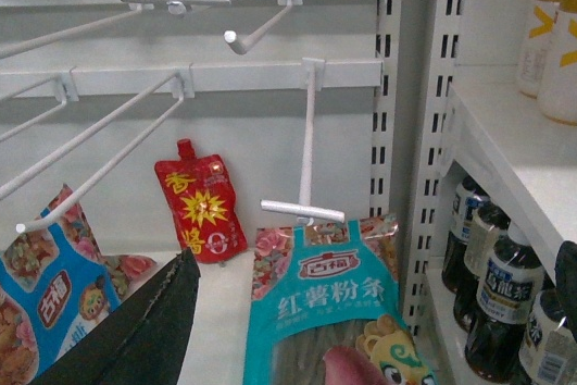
For the small red pouch, the width is 9.0 centimetres.
The camera is separated from the small red pouch by 57.9 centimetres.
The distance from the camera to the blue snack bag is 42.8 centimetres.
